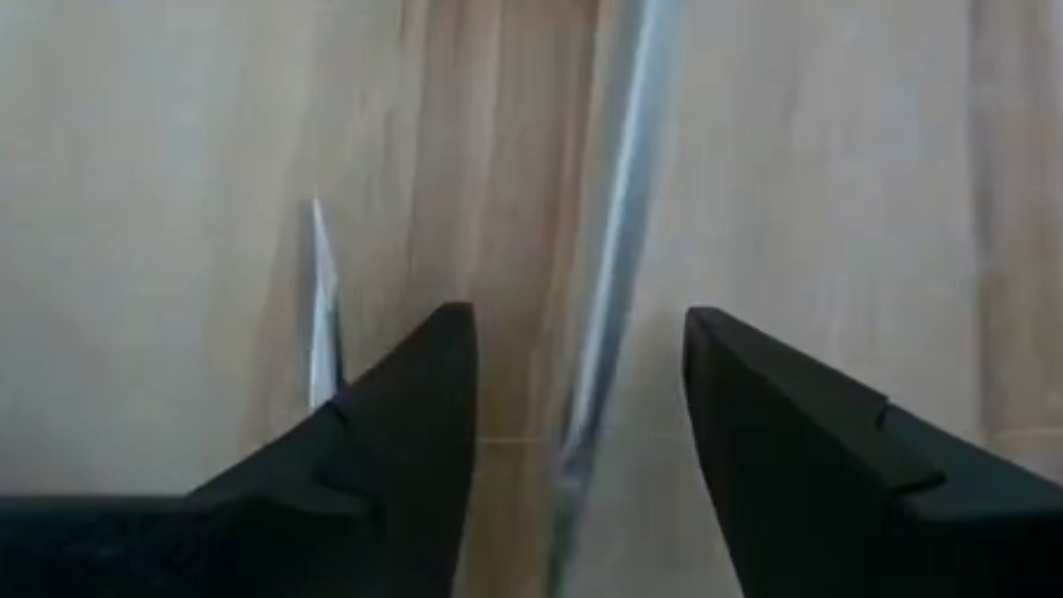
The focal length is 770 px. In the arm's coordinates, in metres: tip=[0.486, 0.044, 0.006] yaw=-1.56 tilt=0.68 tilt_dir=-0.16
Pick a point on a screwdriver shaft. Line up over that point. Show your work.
Screwdriver shaft: pixel (620, 232)
Going straight down, the gripper lands at: (578, 351)
Error right in the image ≈ 0.007 m
Error up in the image ≈ 0.018 m
Image right, in the arm's axes = (cos(yaw), sin(yaw)) = (cos(-1.56), sin(-1.56)) = (0.011, -1.000)
Image up, in the arm's axes = (-sin(yaw), cos(yaw)) = (1.000, 0.011)
Move = error right · image right + error up · image up = 0.007 · (0.011, -1.000) + 0.018 · (1.000, 0.011) = (0.018, -0.007) m
Goal = tip + move = (0.486, 0.044) + (0.018, -0.007) = (0.504, 0.037) m
Distance to move = √(0.018² + (-0.007)²) = 0.019 m
Lined up before moving (within 0.02 m)? 0.019 < 0.02, so yes
